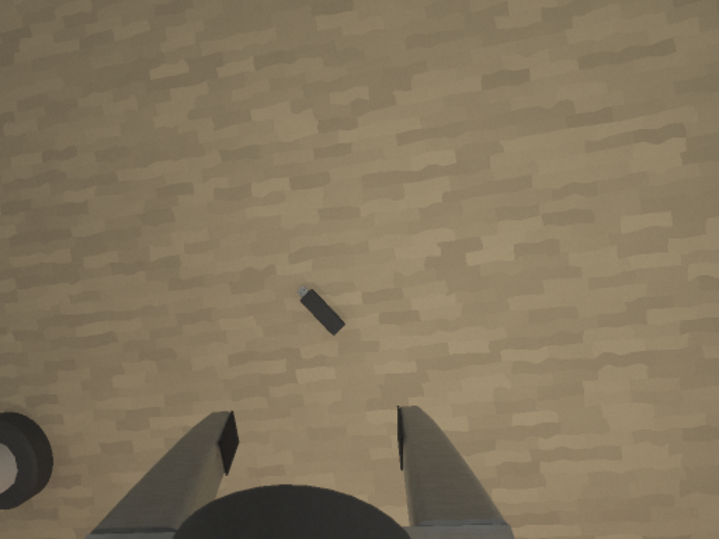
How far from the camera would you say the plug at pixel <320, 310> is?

35.9 centimeters

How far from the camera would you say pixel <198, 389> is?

39.0 centimeters

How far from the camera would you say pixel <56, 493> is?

42.0 centimeters

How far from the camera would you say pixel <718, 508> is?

32.7 centimeters

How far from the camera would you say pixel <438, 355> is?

35.4 centimeters

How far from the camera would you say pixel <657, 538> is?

33.5 centimeters

